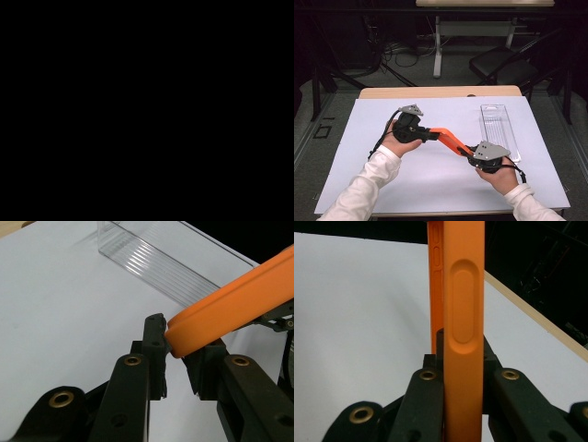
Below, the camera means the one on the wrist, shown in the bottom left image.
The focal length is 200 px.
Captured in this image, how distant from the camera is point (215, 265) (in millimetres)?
415

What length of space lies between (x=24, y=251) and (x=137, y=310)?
0.207 metres

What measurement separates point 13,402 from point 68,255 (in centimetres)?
24.0

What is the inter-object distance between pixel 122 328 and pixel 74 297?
8.7 cm

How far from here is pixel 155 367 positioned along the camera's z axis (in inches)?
3.33

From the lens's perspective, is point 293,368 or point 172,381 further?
point 293,368

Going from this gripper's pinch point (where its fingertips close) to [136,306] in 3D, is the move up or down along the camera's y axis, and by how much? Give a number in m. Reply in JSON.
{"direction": "up", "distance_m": 0.035}

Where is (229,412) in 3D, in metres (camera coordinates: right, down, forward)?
(0.031, 0.030, 0.072)

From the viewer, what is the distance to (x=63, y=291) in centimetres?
31.2

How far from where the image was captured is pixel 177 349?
91 millimetres

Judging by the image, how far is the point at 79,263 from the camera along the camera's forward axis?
13.60 inches

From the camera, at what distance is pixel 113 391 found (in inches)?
2.44

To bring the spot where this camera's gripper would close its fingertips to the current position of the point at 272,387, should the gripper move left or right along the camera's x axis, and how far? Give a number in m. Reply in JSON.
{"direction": "right", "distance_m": 0.026}

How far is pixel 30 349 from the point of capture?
0.259 metres

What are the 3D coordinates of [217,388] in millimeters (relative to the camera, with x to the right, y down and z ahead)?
(30, 24, 83)

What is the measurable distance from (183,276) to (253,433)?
0.355 m

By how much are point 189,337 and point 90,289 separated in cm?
26.7

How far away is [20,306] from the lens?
286mm

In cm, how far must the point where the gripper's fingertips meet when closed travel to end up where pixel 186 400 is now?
18.6

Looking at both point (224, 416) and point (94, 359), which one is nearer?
point (224, 416)

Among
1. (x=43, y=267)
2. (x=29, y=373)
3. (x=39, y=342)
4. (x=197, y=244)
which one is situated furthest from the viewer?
(x=197, y=244)

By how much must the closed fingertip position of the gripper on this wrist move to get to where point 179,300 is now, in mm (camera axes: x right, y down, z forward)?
(45, -49, 238)

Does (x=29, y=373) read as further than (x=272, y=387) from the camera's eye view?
Yes

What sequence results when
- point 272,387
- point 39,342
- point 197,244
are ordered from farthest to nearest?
point 197,244 > point 39,342 > point 272,387

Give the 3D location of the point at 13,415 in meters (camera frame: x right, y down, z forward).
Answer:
(-0.141, 0.089, 0.221)

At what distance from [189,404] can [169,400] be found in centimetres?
2.8

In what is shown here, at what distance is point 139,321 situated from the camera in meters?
0.311
